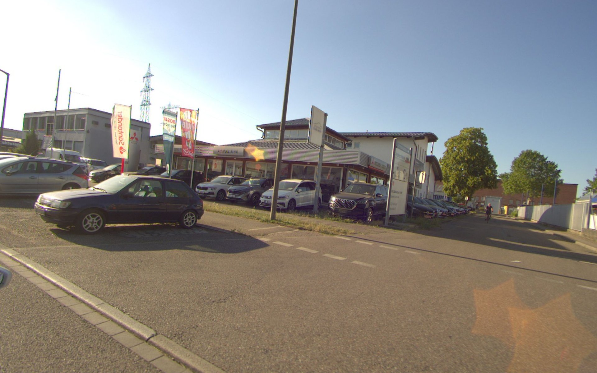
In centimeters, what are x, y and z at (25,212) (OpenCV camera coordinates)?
(-789, 48, 883)

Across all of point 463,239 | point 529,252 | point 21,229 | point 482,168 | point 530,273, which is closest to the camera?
point 21,229

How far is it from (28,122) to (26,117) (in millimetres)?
1182

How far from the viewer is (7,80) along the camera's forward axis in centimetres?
2691

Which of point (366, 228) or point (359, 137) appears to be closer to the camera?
point (366, 228)

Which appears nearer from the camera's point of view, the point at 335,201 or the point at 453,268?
the point at 453,268

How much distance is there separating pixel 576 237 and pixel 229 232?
25.2 metres

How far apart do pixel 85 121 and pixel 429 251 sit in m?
41.4

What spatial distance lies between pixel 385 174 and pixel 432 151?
2400 centimetres

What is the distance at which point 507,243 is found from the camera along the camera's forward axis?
13.0m

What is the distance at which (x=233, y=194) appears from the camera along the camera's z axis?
55.7ft

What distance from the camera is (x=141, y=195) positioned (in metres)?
8.47

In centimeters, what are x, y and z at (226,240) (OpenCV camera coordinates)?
(-179, 106, 746)

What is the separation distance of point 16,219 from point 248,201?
33.5 ft

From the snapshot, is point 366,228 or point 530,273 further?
point 366,228

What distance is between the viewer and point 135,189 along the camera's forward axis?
293 inches

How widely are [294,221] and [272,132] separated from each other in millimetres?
19601

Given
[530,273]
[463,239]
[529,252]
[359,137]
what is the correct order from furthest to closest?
[359,137], [463,239], [529,252], [530,273]

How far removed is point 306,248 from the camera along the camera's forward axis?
24.0ft

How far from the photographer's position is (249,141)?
2889 cm

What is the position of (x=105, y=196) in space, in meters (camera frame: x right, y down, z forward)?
(-4.28, 0.03, 6.75)

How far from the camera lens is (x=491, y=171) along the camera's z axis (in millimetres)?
52773

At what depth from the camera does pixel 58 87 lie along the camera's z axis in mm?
30655
